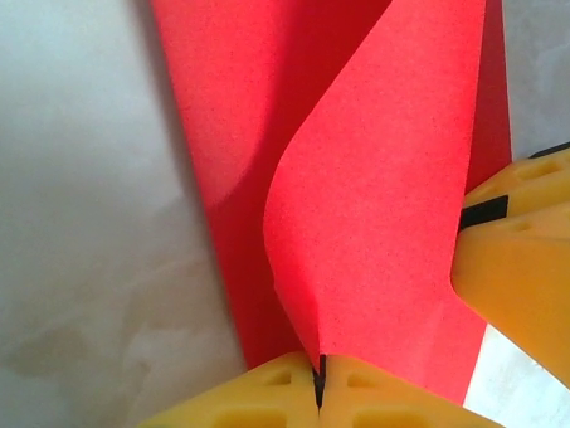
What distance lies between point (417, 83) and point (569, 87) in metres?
0.09

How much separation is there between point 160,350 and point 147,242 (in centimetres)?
1.9

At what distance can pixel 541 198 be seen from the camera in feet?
0.38

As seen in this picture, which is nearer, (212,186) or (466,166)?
(212,186)

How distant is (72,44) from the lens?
68 mm

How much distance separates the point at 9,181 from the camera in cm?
6.7

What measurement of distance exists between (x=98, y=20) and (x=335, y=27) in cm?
4.3

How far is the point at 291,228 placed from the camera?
9.5 cm

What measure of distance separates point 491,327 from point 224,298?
0.331ft

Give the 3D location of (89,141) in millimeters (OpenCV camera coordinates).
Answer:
(-28, -10, 72)

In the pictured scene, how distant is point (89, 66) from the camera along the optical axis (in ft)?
0.23

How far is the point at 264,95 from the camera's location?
86mm

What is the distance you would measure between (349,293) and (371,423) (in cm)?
3.5

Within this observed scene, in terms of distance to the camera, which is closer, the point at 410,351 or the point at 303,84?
the point at 303,84

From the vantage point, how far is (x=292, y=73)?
88 mm

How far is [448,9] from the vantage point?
0.343ft

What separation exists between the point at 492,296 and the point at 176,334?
0.06 metres

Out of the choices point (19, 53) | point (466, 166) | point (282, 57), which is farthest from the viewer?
point (466, 166)

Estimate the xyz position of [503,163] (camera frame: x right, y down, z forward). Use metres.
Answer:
(0.062, -0.014, 0.136)

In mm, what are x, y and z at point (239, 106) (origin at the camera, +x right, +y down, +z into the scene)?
(-7, -18, 83)

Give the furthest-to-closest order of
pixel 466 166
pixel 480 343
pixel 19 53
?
pixel 480 343, pixel 466 166, pixel 19 53

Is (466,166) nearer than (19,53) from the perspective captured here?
No

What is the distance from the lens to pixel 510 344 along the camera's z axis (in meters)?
0.16
